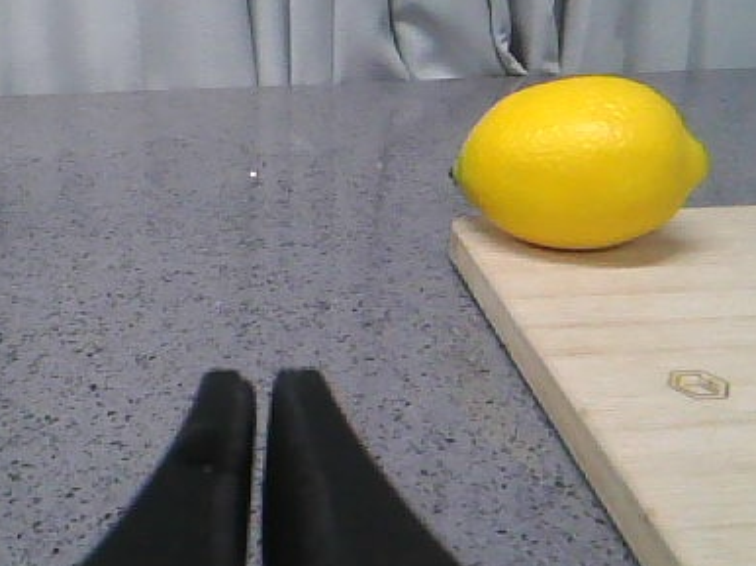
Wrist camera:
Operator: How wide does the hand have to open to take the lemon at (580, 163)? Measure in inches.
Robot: 2.9 inches
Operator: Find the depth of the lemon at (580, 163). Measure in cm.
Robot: 34.4 centimetres
